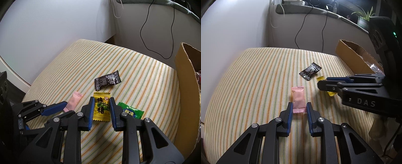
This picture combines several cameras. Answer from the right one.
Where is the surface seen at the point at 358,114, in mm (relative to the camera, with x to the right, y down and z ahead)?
(128, 71, 131)

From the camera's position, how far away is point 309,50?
1.831 feet

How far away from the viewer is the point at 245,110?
0.10 m

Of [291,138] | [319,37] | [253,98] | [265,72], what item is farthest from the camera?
[319,37]

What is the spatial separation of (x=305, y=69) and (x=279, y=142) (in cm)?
16.4

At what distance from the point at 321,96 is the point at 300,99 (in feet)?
0.15

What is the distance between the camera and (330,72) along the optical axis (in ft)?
0.66

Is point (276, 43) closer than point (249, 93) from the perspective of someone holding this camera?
No

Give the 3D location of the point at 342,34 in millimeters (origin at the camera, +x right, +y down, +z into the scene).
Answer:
(302, -350, 452)

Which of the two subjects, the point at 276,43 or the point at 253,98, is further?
the point at 276,43

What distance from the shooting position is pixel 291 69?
18.2 cm

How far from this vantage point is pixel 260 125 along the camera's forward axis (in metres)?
0.07

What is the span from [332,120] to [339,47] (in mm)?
259

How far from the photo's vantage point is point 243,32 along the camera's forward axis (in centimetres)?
19.8

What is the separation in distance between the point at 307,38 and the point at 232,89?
51.7 centimetres

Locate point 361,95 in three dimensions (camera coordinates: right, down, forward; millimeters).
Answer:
(55, 12, 56)

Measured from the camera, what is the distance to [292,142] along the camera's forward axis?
88 mm

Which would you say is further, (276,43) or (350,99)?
(276,43)

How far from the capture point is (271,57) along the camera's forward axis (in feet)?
0.67

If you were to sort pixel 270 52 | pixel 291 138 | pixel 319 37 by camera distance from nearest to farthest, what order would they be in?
pixel 291 138 → pixel 270 52 → pixel 319 37

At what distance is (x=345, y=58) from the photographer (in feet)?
0.81

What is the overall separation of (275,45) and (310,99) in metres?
0.53

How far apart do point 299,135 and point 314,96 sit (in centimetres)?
7.7
